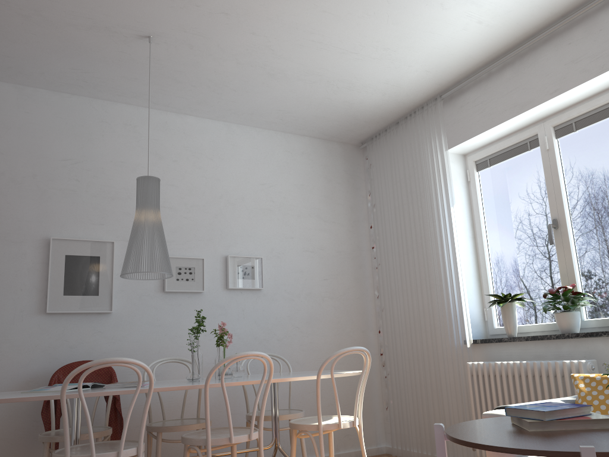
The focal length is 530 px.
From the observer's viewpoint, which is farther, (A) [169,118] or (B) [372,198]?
(B) [372,198]

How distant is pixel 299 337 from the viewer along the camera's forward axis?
4518 millimetres

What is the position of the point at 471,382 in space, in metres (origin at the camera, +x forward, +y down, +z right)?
(3.63, 0.99, 1.15)

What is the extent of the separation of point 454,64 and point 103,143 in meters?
2.70

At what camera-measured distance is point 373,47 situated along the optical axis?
3.60m

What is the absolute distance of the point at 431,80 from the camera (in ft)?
13.4

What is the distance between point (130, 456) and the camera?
7.77 ft

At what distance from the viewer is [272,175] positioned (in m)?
4.73

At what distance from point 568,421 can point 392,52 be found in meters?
2.92

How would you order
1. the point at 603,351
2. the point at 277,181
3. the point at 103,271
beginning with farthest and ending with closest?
the point at 277,181, the point at 103,271, the point at 603,351

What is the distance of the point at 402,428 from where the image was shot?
175 inches

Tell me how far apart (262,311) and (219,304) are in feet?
1.26

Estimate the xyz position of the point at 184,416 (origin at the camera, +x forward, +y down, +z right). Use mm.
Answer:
(3910, 1323, -893)

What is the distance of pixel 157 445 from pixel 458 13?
320 centimetres

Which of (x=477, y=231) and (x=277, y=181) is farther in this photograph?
(x=277, y=181)

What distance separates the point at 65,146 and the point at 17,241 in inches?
30.9

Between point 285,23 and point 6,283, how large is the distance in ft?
8.20

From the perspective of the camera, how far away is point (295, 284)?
4610 millimetres

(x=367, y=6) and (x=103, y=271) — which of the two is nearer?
(x=367, y=6)

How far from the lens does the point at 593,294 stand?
3399mm

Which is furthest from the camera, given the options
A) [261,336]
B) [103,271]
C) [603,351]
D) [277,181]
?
[277,181]

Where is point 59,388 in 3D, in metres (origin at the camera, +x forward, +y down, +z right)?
(2.69, 0.77, -1.25)

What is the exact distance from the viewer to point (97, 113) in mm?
4074
